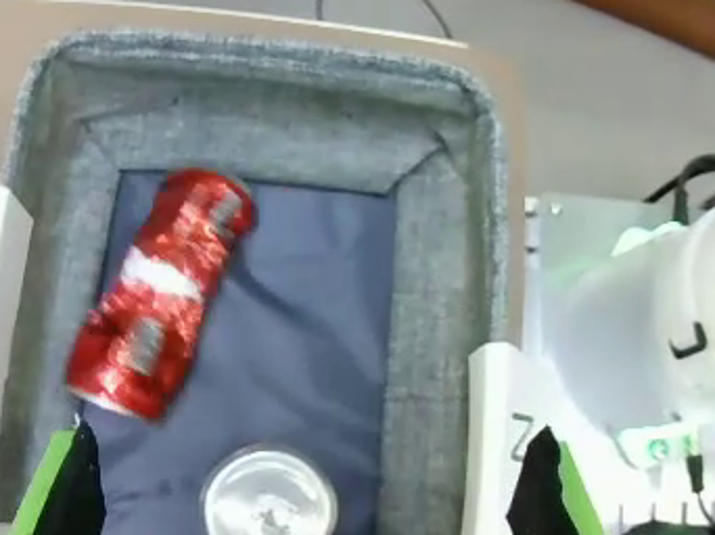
- Find the distance between the dark can located at (270, 513) and the camera.
- 0.276 m
- Judging by depth only, is the surface at (546, 103) nearer to the viewer than the basket located at (440, 283)?
- no
- What is the depth value of the surface at (379, 281)?
- 0.415 m
- which one closer to camera, the surface at (594, 350) or the crushed red can located at (157, 291)?
- the crushed red can located at (157, 291)
- Please tell me the depth of the surface at (354, 379) as seen from the camera.
- 0.400 m
